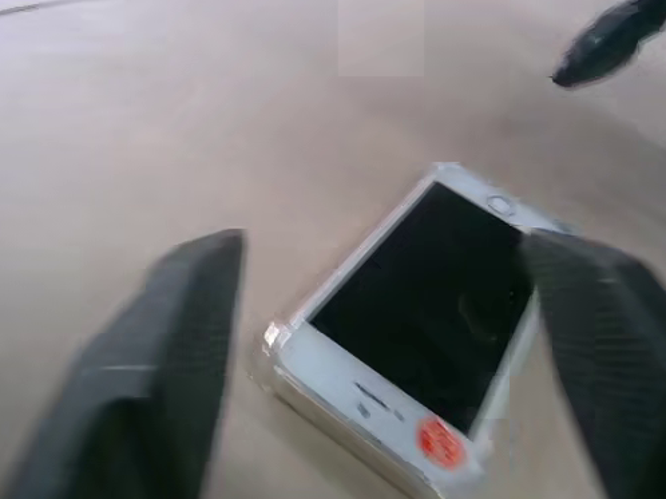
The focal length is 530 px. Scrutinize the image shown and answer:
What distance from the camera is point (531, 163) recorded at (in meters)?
0.237

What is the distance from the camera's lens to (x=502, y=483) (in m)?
0.129

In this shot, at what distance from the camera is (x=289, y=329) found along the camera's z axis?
5.52 inches

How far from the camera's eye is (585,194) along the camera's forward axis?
0.751ft

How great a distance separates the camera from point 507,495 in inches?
4.99

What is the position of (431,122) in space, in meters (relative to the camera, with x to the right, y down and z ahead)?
(0.045, -0.058, 0.239)

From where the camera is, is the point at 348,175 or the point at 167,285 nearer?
the point at 167,285

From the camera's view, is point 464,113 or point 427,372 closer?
point 427,372

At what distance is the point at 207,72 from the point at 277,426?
150 mm

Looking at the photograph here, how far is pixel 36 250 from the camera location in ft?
0.444

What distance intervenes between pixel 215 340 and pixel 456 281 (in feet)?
0.302

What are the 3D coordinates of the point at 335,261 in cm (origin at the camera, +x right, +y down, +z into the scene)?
(0.1, 0.4, 16.7)

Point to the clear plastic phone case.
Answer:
[273, 347]

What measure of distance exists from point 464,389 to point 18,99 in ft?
0.541

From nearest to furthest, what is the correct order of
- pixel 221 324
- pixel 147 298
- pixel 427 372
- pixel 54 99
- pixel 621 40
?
pixel 147 298 < pixel 221 324 < pixel 427 372 < pixel 54 99 < pixel 621 40

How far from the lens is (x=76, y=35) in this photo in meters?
0.204

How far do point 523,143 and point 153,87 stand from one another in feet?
0.545

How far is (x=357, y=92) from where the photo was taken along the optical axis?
23.8 centimetres
